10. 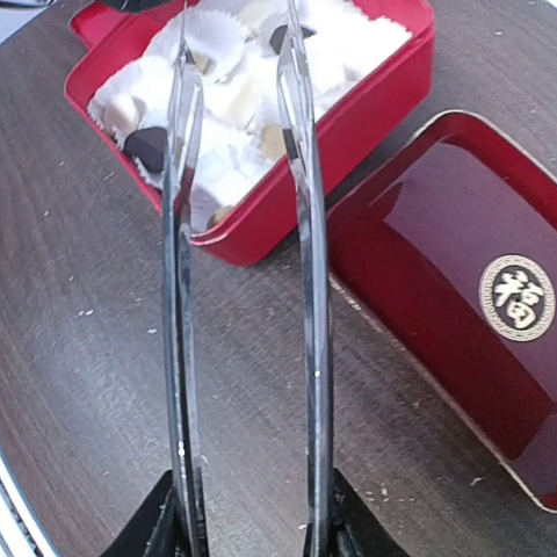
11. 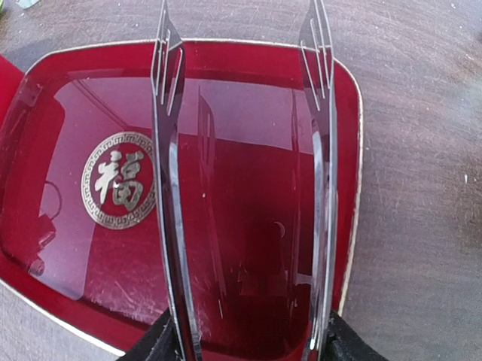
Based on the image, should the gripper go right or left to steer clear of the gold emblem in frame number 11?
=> Right.
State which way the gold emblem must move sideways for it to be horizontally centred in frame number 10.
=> Left.
